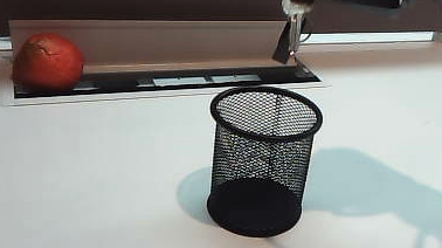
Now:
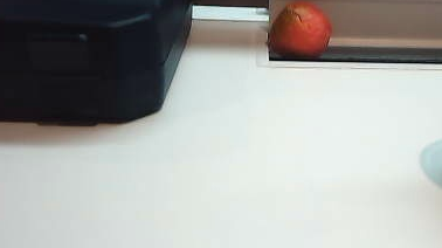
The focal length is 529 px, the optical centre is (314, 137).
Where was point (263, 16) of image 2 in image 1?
[5, 44]
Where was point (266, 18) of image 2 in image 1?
[8, 46]
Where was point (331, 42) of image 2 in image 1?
[86, 70]
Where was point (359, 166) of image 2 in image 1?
[118, 209]
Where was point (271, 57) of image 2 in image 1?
[17, 94]
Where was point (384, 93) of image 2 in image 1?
[143, 125]
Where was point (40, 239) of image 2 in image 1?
out of view
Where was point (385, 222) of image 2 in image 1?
out of view
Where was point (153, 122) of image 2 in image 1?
out of view
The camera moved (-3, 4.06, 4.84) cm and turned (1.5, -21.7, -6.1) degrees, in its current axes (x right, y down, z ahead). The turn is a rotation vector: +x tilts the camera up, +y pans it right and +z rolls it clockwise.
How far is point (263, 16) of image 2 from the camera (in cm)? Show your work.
Match in image 1: (5, 44)
Lens distortion: small
Without the rotation = (5, 44) rotated by (-1.5, 21.7, 6.1) degrees = (243, 51)
Disparity in y = 51 − 16 = 35 px
Pixels from centre = 51 − 137 = -86 px
Depth = (focal length × move down − pixels from centre × move ahead) ÷ disparity = (529 × 4.06 − (-86) × 4.84) ÷ 35 = (2147.74 − (-416.24)) ÷ 35 = 2563.98 ÷ 35 = 73.3 cm
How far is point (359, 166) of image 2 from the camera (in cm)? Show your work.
Match in image 1: (118, 209)
Lens distortion: small
Without the rotation = (118, 209) rotated by (-1.5, 21.7, 6.1) degrees = (319, 209)
Disparity in y = 209 − 166 = 43 px
Pixels from centre = 209 − 137 = 72 px
Depth = (focal length × move down − pixels from centre × move ahead) ÷ disparity = (529 × 4.06 − 72 × 4.84) ÷ 43 = (2147.74 − 348.48) ÷ 43 = 1799.26 ÷ 43 = 41.8 cm
